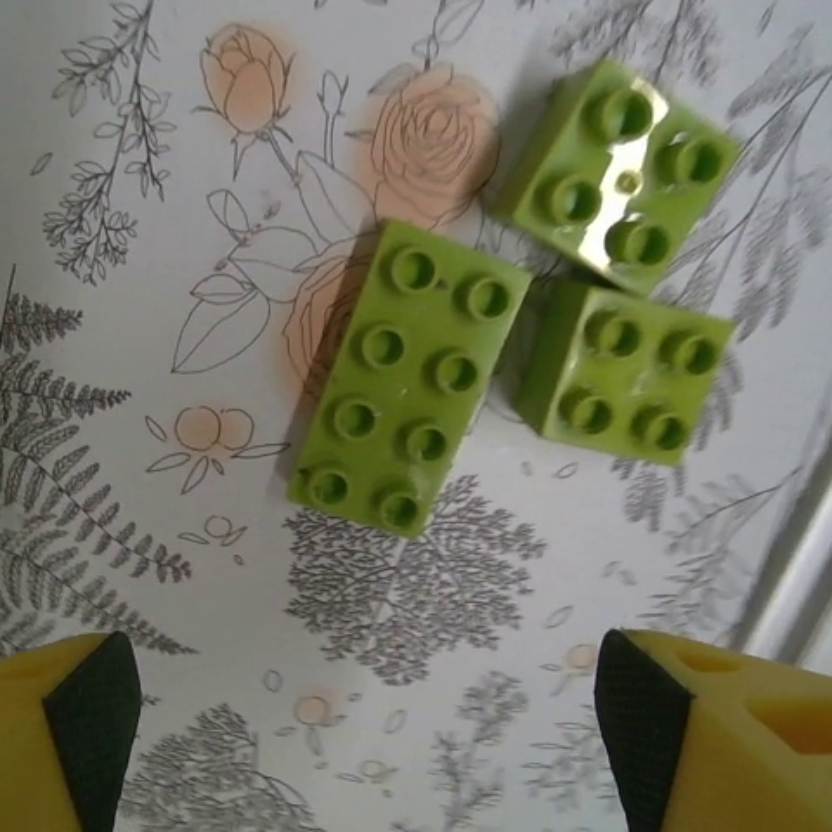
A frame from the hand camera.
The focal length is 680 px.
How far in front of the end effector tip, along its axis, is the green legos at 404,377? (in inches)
2.4
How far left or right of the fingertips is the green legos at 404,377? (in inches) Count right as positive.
0.3
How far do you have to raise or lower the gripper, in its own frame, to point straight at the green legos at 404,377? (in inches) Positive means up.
0.7
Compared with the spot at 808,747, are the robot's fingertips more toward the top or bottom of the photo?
top
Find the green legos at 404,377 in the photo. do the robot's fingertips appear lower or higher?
lower
